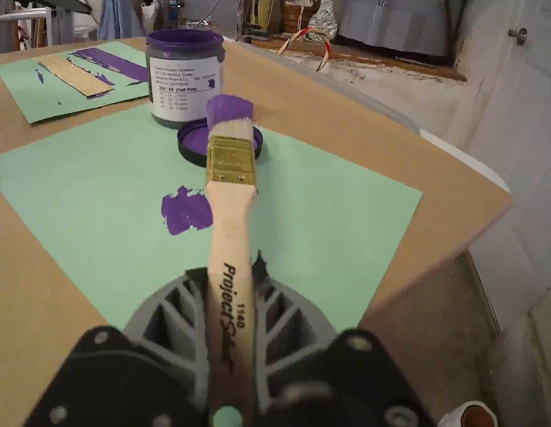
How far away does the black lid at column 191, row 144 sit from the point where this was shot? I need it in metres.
It's about 0.245 metres away.

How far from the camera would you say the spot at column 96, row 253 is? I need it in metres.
0.154 metres or so.

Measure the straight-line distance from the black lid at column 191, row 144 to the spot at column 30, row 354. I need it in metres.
Around 0.185 metres.

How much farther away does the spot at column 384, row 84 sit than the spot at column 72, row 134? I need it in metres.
That's about 1.218 metres.

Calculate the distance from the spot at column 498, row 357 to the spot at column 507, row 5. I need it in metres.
My estimate is 1.327 metres.

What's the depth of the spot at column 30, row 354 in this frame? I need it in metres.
Depth: 0.108 metres.

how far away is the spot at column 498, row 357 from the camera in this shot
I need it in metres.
Maybe 0.895 metres.

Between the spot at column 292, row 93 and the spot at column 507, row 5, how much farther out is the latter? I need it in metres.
0.704 metres.

